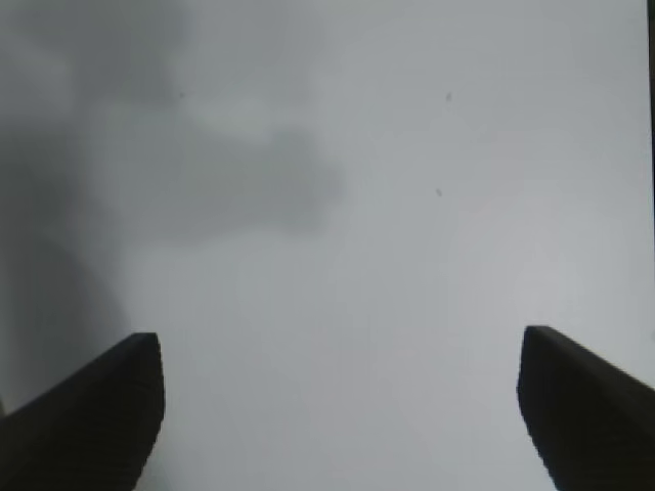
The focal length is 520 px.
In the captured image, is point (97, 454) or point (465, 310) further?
point (465, 310)

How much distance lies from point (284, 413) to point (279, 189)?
0.146 m

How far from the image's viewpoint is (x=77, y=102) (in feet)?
1.093

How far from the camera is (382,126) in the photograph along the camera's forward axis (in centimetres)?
33.1

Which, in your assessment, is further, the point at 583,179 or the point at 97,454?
the point at 583,179

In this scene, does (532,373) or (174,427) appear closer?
(532,373)

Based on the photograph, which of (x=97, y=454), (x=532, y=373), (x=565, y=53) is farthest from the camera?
(x=565, y=53)

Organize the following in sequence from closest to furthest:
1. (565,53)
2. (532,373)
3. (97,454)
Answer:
(97,454) → (532,373) → (565,53)

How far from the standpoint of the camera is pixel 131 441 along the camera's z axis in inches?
4.13

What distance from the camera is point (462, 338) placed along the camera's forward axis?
33.8 cm

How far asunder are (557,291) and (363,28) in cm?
20.5

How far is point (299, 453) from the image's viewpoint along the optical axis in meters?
0.346

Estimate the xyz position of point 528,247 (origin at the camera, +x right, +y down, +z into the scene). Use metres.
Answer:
(0.125, 0.008, 0.334)

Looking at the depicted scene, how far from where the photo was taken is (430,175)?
0.332m

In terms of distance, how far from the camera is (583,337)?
0.336 metres

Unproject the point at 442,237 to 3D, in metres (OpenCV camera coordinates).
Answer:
(0.071, 0.002, 0.334)

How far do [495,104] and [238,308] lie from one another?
0.208 metres

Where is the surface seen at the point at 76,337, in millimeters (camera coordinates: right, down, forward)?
(-165, 67, 344)

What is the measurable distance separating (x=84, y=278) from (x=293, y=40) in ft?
0.664

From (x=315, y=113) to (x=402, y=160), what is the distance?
2.46 inches

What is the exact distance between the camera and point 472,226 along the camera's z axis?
33.4 cm

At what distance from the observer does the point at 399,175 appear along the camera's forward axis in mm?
333

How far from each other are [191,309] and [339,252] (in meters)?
0.103
